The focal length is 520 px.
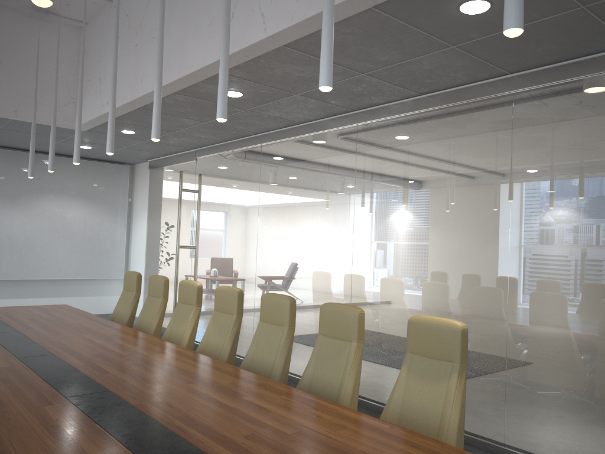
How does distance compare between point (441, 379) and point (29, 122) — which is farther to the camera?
point (29, 122)

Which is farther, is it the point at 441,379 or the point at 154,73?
the point at 154,73

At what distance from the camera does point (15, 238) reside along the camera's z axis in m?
10.1

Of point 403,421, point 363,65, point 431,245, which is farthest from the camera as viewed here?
point 431,245

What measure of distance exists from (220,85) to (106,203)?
8616mm

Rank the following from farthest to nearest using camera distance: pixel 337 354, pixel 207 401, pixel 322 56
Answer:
1. pixel 337 354
2. pixel 207 401
3. pixel 322 56

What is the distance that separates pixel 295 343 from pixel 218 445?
4.68m

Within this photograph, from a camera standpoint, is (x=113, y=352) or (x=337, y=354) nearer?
(x=337, y=354)

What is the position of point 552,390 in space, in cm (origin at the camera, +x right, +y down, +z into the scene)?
(213, 139, 446)

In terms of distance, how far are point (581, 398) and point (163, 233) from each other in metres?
7.93

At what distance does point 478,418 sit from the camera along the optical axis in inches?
195

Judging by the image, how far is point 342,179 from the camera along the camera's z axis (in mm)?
6540

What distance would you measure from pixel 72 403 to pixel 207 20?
3587mm

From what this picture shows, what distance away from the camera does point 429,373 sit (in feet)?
11.0

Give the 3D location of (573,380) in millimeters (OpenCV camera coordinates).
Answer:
(2242, 1266, 4327)

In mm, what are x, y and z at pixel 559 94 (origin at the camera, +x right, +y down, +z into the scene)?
(2229, -1152, 4549)

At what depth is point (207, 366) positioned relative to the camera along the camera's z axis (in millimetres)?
3955

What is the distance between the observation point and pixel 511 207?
4.82 metres

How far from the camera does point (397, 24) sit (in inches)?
153

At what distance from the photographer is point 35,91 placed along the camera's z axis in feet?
23.8

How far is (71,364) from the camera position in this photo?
12.7 feet

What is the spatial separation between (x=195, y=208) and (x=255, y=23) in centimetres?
544

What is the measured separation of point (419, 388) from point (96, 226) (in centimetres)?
928
